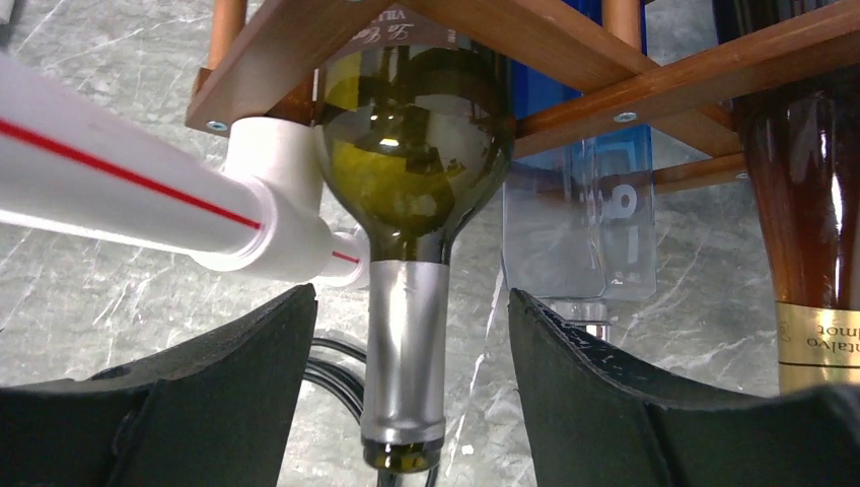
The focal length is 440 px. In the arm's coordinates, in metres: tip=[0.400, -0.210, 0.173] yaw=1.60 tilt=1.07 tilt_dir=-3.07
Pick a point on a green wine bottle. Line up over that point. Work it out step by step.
Green wine bottle: pixel (411, 152)
Where the gripper would land: (411, 297)
Offset right in the image ≈ 0.001 m
Offset up in the image ≈ 0.046 m
Image right, in the arm's axes = (cos(yaw), sin(yaw)) = (cos(1.60), sin(1.60)) = (-0.029, 1.000)
Image up, in the arm's axes = (-sin(yaw), cos(yaw)) = (-1.000, -0.029)
Move = offset right · image right + offset up · image up = 0.001 · (-0.029, 1.000) + 0.046 · (-1.000, -0.029) = (-0.046, 0.000) m
Goal = tip + move = (0.400, -0.210) + (-0.046, 0.000) = (0.354, -0.210) m
Distance to move = √((-0.046)² + 0.000²) = 0.046 m
Lined up to begin with (within 0.02 m)? 0.046 ≥ 0.02, so no
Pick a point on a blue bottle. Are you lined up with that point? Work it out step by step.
Blue bottle: pixel (578, 223)
Where the gripper would land: (411, 297)
Offset right in the image ≈ 0.070 m
Offset up in the image ≈ 0.037 m
Image right, in the arm's axes = (cos(yaw), sin(yaw)) = (cos(1.60), sin(1.60)) = (-0.029, 1.000)
Image up, in the arm's axes = (-sin(yaw), cos(yaw)) = (-1.000, -0.029)
Move = offset right · image right + offset up · image up = 0.070 · (-0.029, 1.000) + 0.037 · (-1.000, -0.029) = (-0.039, 0.069) m
Goal = tip + move = (0.400, -0.210) + (-0.039, 0.069) = (0.361, -0.141) m
Distance to move = √((-0.039)² + 0.069²) = 0.079 m
Lined up (within 0.02 m)? 0.079 ≥ 0.02, so no
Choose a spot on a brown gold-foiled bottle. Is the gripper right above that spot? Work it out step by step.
Brown gold-foiled bottle: pixel (801, 203)
Where the gripper would land: (411, 297)
Offset right in the image ≈ 0.140 m
Offset up in the image ≈ 0.035 m
Image right, in the arm's axes = (cos(yaw), sin(yaw)) = (cos(1.60), sin(1.60)) = (-0.029, 1.000)
Image up, in the arm's axes = (-sin(yaw), cos(yaw)) = (-1.000, -0.029)
Move = offset right · image right + offset up · image up = 0.140 · (-0.029, 1.000) + 0.035 · (-1.000, -0.029) = (-0.039, 0.139) m
Goal = tip + move = (0.400, -0.210) + (-0.039, 0.139) = (0.361, -0.071) m
Distance to move = √((-0.039)² + 0.139²) = 0.144 m
Lined up (within 0.02 m)? 0.144 ≥ 0.02, so no
